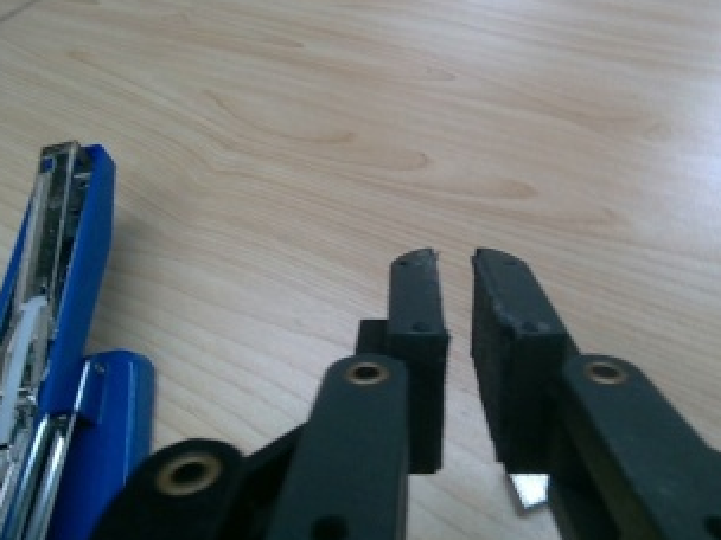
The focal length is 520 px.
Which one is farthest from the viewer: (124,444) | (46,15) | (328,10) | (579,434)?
(46,15)

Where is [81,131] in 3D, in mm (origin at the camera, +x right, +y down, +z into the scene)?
(-147, -74, 289)

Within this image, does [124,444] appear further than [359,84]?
No

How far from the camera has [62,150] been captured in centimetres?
21.1

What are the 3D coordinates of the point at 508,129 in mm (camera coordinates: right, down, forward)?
(70, -66, 236)

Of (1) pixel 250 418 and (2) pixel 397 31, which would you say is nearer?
(1) pixel 250 418

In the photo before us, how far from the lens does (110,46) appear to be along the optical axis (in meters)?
0.342

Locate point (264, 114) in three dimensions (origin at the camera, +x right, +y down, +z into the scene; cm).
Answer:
(-4.9, -8.1, 27.3)

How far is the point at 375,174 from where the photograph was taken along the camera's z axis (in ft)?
0.765

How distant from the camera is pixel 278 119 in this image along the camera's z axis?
10.60 inches

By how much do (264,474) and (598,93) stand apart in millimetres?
246

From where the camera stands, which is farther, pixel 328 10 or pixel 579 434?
pixel 328 10

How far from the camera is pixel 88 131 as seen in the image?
28.8 cm

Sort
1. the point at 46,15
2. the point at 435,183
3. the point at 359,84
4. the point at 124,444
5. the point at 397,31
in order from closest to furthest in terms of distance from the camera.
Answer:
the point at 124,444
the point at 435,183
the point at 359,84
the point at 397,31
the point at 46,15

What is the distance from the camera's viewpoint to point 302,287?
0.665 feet

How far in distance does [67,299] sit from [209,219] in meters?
0.073

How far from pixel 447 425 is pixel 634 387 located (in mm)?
104

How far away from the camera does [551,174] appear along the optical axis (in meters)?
0.215

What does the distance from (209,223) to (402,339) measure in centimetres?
17.4

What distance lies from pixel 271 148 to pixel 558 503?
0.219 m

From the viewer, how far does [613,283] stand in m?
0.179

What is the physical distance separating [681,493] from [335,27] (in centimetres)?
32.0

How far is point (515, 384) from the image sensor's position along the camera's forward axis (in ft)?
0.240
